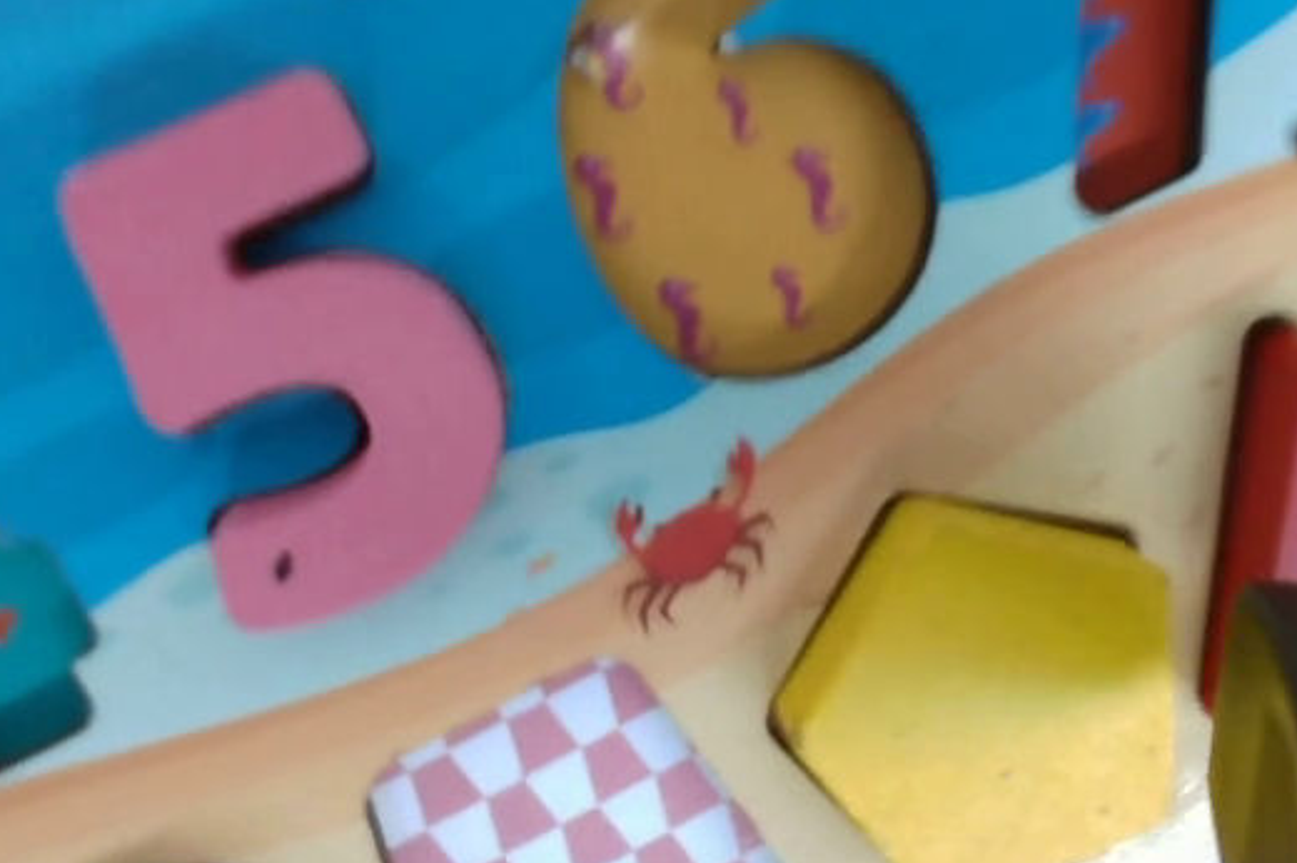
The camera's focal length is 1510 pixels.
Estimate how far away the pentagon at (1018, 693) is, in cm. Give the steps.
Physical size ≈ 3.7 cm
Edge pixels: (776, 693), (1176, 693)
Size in the image = 1176 - 776 = 400 px
Distance = focal length * physical size / size in the image = 1510 * 3.7 / 400 = 14.0 cm
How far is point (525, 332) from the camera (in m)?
0.132
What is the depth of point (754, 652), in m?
0.140
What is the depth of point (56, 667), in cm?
13.1
